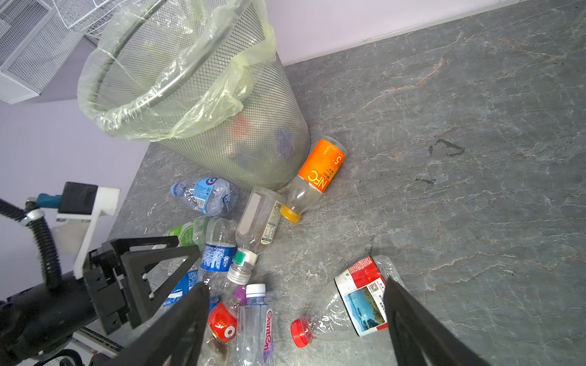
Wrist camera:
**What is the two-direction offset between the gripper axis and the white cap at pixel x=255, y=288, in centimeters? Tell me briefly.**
Go 6.4cm to the left and 21.9cm down.

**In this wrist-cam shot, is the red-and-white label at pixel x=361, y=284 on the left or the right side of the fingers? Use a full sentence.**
Measured against the claw, the red-and-white label at pixel x=361, y=284 lies right.

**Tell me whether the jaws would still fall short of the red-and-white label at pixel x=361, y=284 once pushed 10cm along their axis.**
Yep.

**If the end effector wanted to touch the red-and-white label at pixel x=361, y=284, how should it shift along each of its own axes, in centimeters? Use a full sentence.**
The gripper should go 9.3cm to the right, 16.6cm down and 12.9cm forward.

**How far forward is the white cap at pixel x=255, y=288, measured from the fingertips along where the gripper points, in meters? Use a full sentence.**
The forward distance from the fingertips along the gripper's pointing direction to the white cap at pixel x=255, y=288 is 0.162m.

